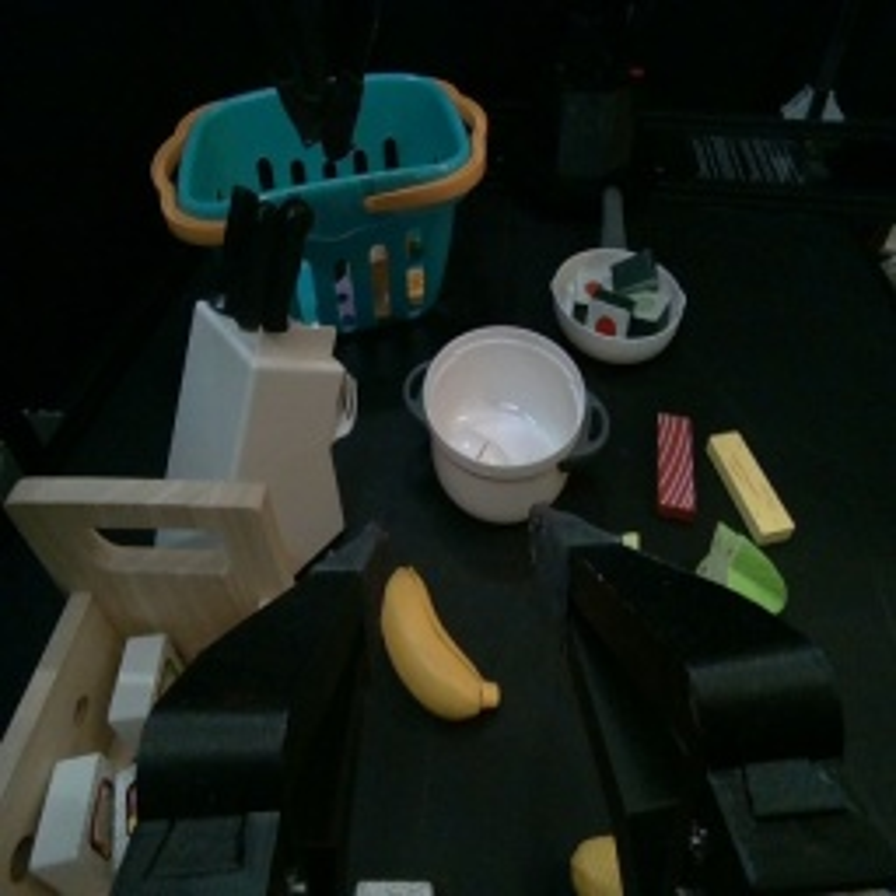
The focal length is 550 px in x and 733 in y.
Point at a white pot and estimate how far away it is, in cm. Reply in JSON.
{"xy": [505, 411], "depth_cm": 42.6}
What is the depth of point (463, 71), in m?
0.733
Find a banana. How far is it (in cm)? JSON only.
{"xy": [421, 652], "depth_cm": 30.9}
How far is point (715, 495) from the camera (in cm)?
39.5
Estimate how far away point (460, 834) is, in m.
0.283
